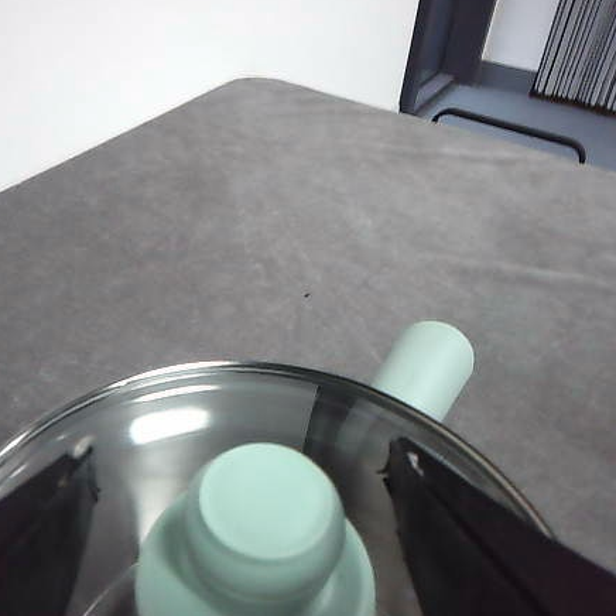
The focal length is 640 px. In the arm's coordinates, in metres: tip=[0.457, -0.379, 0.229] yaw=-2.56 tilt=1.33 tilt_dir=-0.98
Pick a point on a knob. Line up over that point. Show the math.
Knob: pixel (260, 510)
Spot straight below the gripper: (249, 476)
Error right in the picture ~ 0.002 m
Error up in the picture ~ -0.007 m
Picture right, in the arm's axes = (cos(yaw), sin(yaw)) = (cos(-2.56), sin(-2.56)) = (-0.836, -0.549)
Picture up, in the arm's axes = (-sin(yaw), cos(yaw)) = (0.549, -0.836)
Move = error right * picture right + error up * picture up = 0.002 * (-0.836, -0.549) + (-0.007) * (0.549, -0.836) = (-0.006, 0.005) m
Target = tip + move = (0.457, -0.379) + (-0.006, 0.005) = (0.451, -0.374) m
Distance to move = sqrt((-0.006)**2 + 0.005**2) = 0.008 m
Lined up already (within 0.02 m)? 0.008 < 0.02, so yes
